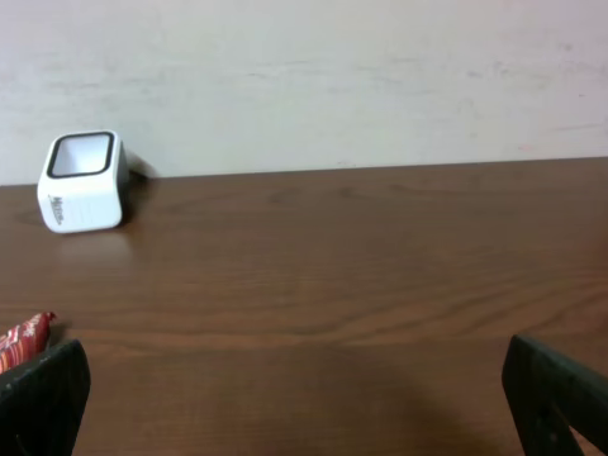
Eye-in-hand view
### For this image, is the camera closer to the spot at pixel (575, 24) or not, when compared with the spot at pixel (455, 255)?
Nope.

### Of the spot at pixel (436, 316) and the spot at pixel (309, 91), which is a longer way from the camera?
Farther: the spot at pixel (309, 91)

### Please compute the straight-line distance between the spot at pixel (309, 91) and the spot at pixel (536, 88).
Approximately 31.4 centimetres.

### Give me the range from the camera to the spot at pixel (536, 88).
The spot at pixel (536, 88) sits about 57.2 centimetres away.

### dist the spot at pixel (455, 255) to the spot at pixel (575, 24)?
Approximately 36.8 centimetres.

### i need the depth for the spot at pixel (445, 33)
It's about 52.6 centimetres away.

